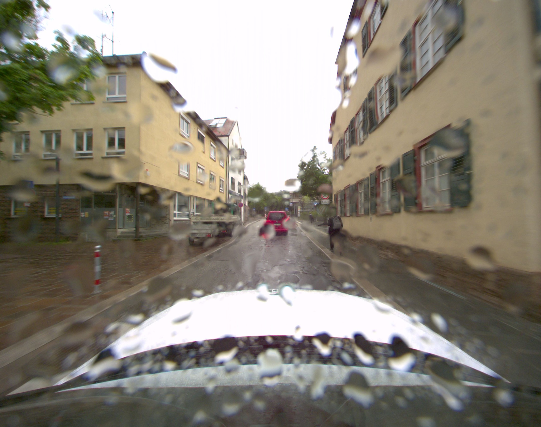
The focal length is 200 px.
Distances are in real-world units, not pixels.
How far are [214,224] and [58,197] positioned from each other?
8918mm

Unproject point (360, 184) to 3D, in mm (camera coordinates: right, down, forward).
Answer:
(3963, -1253, 9278)

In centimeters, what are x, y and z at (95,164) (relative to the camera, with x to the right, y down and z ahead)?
(-1058, -280, 1195)

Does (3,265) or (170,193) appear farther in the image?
(170,193)

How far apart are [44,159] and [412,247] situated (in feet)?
63.5

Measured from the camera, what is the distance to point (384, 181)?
689cm

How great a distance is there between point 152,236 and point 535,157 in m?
15.2

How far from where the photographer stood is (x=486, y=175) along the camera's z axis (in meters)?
3.27

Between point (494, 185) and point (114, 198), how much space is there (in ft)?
62.8

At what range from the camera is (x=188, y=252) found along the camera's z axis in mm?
9136

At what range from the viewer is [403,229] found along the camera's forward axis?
5.60 metres

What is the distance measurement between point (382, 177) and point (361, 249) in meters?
2.97

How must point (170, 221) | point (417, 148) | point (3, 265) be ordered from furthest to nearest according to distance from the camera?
point (170, 221) → point (3, 265) → point (417, 148)

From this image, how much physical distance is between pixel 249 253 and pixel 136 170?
29.4 ft

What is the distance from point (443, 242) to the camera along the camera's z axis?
13.7ft

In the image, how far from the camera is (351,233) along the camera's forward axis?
33.1 ft

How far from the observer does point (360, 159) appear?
8.88m

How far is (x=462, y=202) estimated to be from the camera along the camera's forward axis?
365cm

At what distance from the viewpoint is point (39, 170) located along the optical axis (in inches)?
481

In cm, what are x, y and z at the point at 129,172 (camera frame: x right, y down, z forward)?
(-842, -226, 1176)

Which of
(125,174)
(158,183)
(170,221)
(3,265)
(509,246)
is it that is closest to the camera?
(509,246)

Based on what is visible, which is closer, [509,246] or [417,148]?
[509,246]

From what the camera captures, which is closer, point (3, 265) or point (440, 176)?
point (440, 176)
